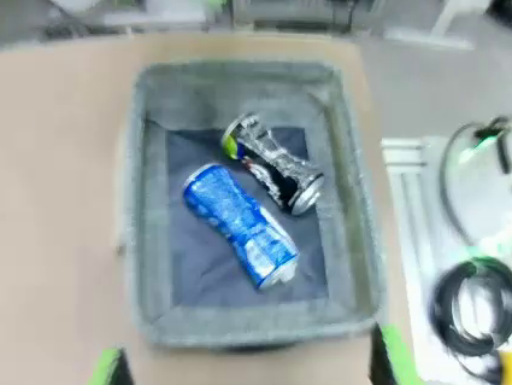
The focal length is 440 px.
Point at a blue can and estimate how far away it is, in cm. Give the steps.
Location: (240, 225)
Edge pixels: (195, 170), (289, 279)
Size in the image = √((289 − 195)² + (279 − 170)²) = 144 px
True size ≈ 14.0 cm
Distance = focal length × true size ÷ size in the image = 440 × 14.0 ÷ 144 = 42.8 cm
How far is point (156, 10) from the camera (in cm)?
159.2
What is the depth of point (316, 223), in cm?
46.6
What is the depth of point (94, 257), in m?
0.449
